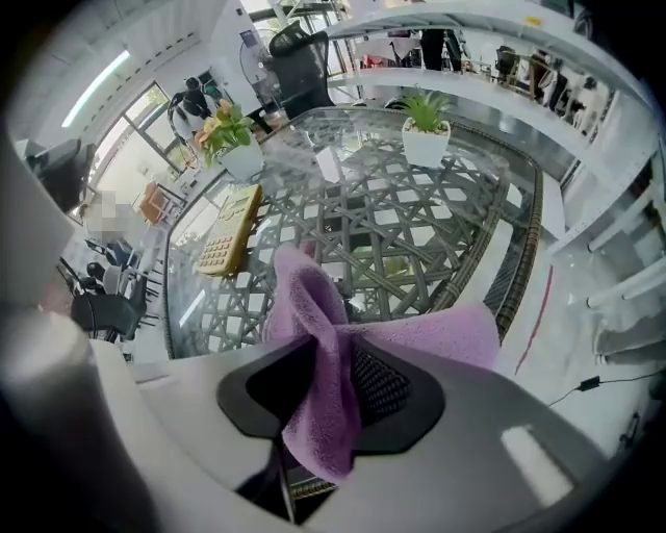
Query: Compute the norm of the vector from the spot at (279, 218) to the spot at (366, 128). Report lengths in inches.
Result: They're about 10 in apart.
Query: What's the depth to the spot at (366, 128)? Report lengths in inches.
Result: 10 in from the camera.
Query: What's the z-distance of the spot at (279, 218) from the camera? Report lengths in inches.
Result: That's 8 in.
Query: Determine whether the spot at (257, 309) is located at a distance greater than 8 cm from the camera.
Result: Yes.
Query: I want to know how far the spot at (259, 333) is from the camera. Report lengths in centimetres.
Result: Approximately 14 cm.
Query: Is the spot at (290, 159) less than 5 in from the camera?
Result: No.
